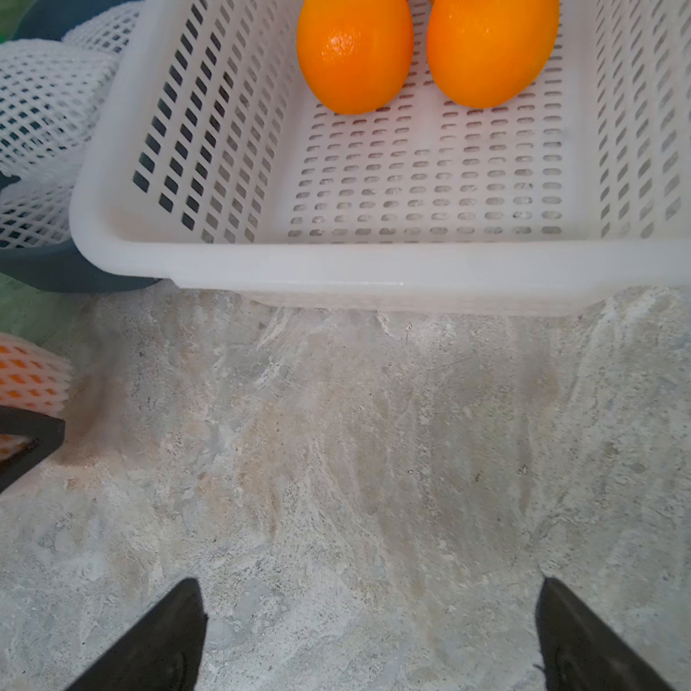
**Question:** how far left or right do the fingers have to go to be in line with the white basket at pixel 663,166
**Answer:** Right: 12.5cm

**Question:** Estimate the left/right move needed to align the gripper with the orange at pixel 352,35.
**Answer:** Left: 0.9cm

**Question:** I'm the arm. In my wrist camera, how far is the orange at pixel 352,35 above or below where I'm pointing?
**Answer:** Up: 15.0cm

